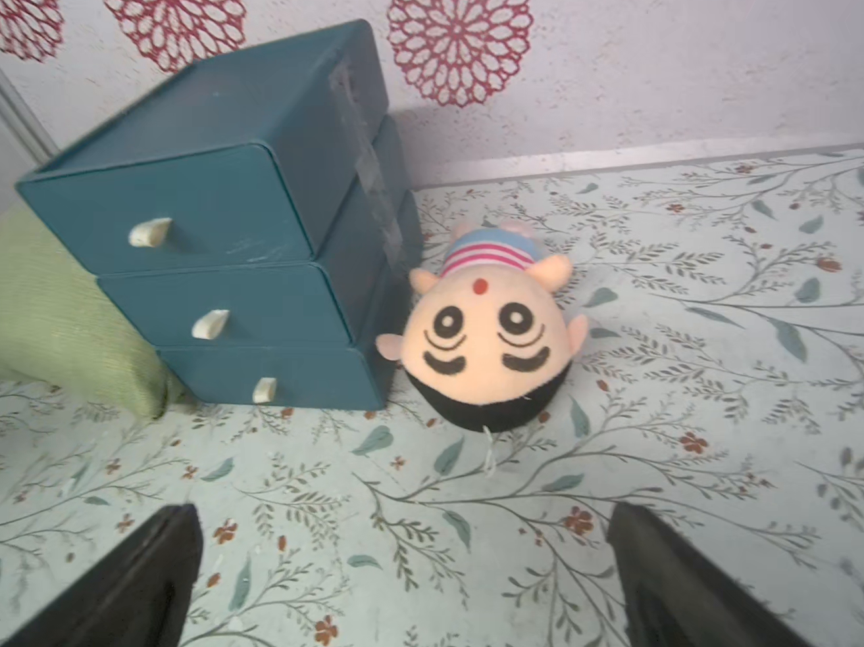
Input: What's the lateral misalignment of the bottom drawer at (340, 379) relative to the jaws?
(a) right by 5.1 cm
(b) left by 5.1 cm
Output: b
Input: The plush toy on the left side of the tool?
(a) No
(b) Yes
Output: a
Input: Distance the end effector must still advance to come level with the bottom drawer at (340, 379)?
(a) 21.2 cm
(b) 46.2 cm
Output: a
